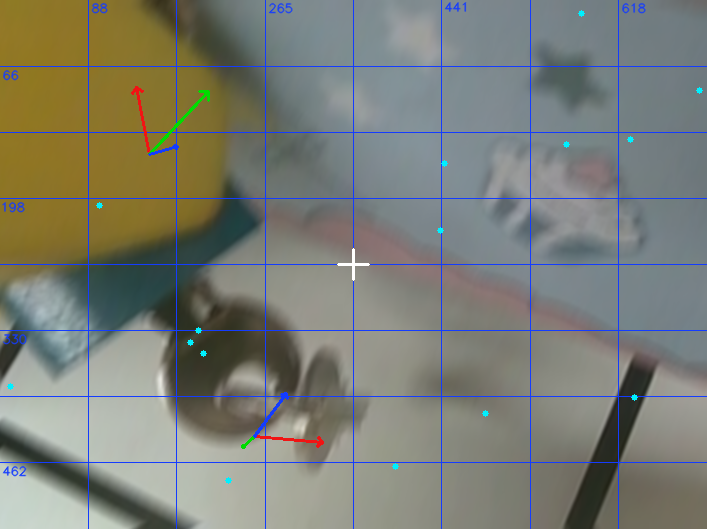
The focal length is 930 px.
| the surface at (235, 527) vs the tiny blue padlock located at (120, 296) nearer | The tiny blue padlock located at (120, 296) |
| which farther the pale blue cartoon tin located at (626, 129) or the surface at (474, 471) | The surface at (474, 471) |
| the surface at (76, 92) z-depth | 76 millimeters |
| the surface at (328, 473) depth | 144 millimeters |
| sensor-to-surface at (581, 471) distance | 135 millimeters |
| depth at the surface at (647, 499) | 131 millimeters |
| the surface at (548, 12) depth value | 70 millimeters |
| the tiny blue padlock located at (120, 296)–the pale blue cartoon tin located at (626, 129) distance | 48 millimeters |
